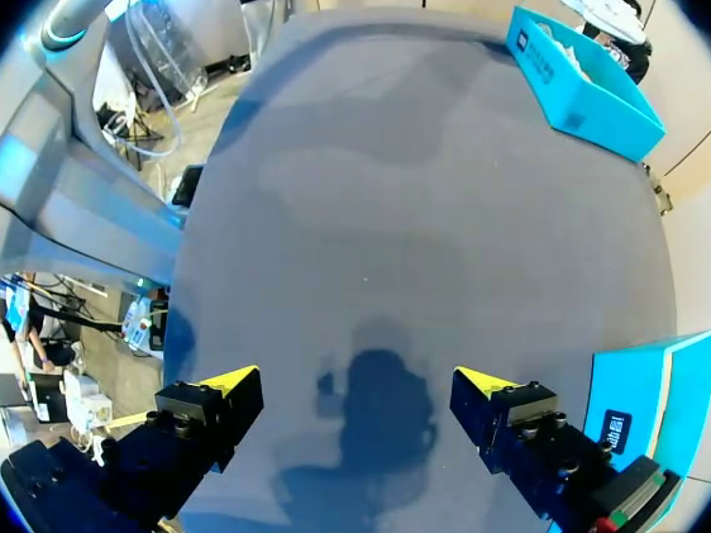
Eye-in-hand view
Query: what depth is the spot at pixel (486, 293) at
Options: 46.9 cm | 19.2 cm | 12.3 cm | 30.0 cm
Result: 30.0 cm
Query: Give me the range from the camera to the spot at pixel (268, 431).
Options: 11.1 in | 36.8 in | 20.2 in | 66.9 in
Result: 11.1 in
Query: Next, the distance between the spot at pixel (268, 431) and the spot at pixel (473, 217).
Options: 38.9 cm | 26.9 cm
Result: 38.9 cm
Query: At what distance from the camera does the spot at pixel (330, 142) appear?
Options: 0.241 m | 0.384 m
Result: 0.384 m
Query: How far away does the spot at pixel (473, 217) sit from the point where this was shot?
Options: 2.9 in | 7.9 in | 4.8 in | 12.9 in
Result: 12.9 in
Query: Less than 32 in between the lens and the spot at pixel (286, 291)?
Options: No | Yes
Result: Yes
